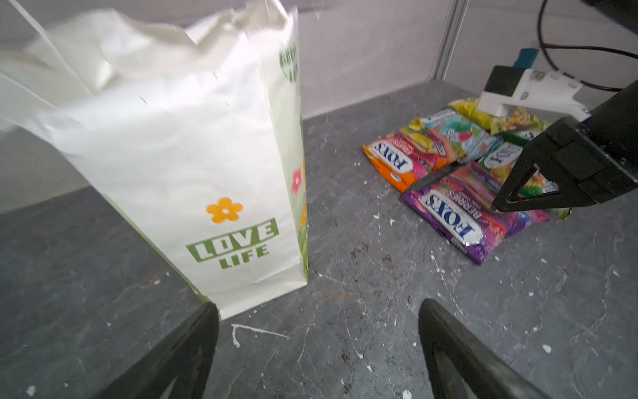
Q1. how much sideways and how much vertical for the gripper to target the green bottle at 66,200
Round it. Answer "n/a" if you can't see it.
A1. n/a

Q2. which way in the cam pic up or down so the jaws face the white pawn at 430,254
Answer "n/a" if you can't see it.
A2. n/a

